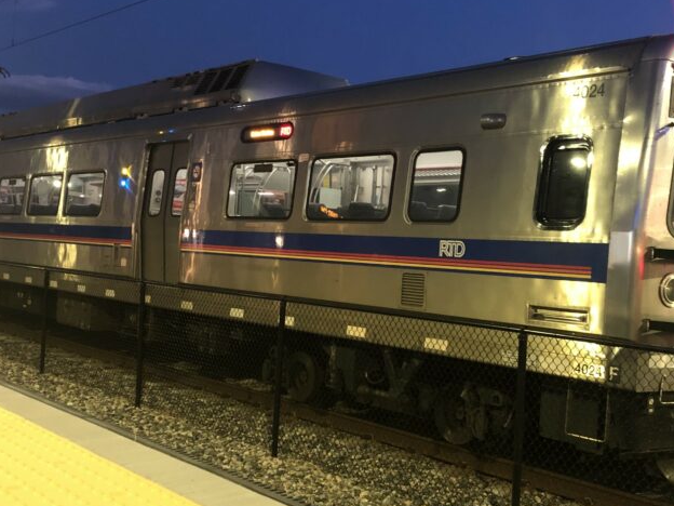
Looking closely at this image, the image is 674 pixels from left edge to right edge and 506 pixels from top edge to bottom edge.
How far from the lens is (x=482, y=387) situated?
669cm

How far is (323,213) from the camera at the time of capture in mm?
8150

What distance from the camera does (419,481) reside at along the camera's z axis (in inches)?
249

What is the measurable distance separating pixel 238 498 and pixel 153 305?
574 cm

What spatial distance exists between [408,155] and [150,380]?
491 centimetres

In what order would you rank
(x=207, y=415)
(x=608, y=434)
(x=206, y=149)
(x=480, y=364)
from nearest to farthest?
(x=608, y=434) < (x=480, y=364) < (x=207, y=415) < (x=206, y=149)

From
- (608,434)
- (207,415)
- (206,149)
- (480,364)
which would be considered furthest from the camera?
(206,149)

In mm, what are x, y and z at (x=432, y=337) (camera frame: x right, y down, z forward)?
(805, 713, 6854)

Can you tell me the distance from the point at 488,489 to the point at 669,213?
7.99ft

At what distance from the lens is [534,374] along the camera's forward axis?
6509 mm

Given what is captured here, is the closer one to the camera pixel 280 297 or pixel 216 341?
pixel 280 297

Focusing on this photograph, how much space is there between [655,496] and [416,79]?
4022mm

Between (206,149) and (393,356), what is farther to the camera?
(206,149)

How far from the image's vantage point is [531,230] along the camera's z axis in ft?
20.2

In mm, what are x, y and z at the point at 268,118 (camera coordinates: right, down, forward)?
(-743, -1468, 8997)

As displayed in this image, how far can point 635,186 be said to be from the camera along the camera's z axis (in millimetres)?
5546

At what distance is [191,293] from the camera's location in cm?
993

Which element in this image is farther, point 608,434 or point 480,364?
point 480,364

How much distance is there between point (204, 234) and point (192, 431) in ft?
9.91

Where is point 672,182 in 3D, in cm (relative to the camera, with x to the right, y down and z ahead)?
(239, -50, 568)

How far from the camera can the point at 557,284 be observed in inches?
234

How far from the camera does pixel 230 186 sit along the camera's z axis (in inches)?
375

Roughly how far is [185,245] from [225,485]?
5.23 metres
